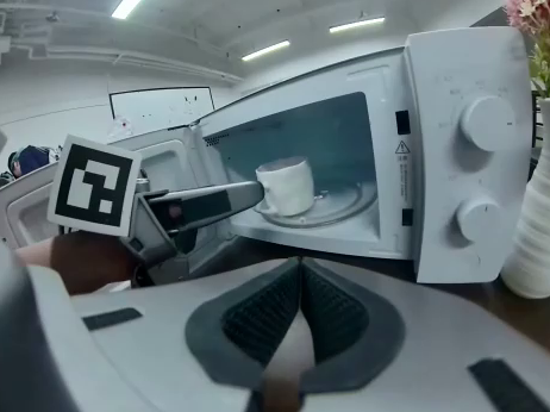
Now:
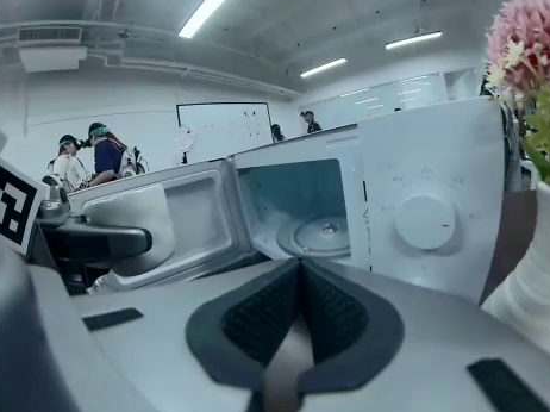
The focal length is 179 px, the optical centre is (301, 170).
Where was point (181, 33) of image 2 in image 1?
[114, 14]
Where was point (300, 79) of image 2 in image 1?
[241, 62]
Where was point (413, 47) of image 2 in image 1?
[356, 31]
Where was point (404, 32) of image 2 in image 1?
[348, 16]
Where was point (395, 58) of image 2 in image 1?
[338, 42]
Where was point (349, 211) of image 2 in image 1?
[377, 151]
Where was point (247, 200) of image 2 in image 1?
[219, 177]
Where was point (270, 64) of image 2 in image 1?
[210, 48]
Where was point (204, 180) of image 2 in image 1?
[163, 154]
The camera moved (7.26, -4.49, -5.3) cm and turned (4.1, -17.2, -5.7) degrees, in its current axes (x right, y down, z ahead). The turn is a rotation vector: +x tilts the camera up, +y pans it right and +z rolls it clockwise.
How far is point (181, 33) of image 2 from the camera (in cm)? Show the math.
Match in image 1: (114, 14)
Lens distortion: too large to triangulate
Depth ≈ 177.5 cm
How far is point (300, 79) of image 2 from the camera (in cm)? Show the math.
Match in image 1: (241, 62)
Lens distortion: too large to triangulate
Depth ≈ 511.1 cm
